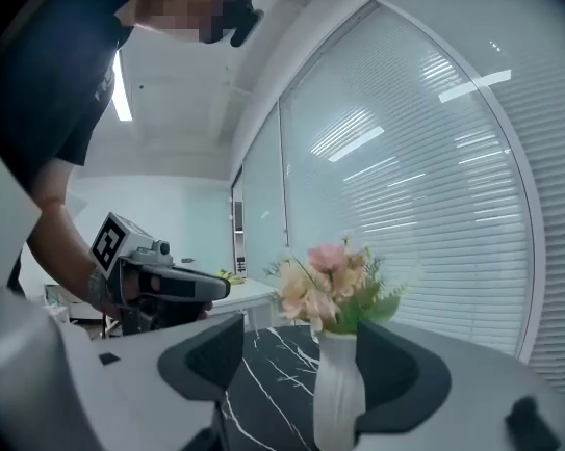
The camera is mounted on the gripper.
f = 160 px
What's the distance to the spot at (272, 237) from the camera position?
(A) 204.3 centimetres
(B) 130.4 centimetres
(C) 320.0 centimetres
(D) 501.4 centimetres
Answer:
(B) 130.4 centimetres
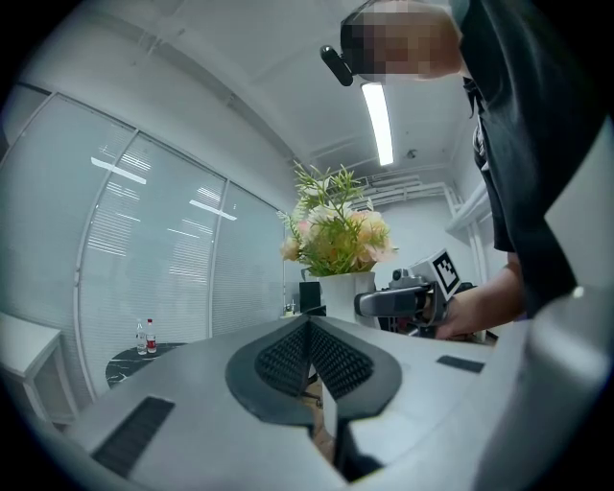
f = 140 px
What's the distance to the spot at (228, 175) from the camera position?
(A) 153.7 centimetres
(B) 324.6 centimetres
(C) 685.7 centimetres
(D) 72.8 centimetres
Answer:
(A) 153.7 centimetres
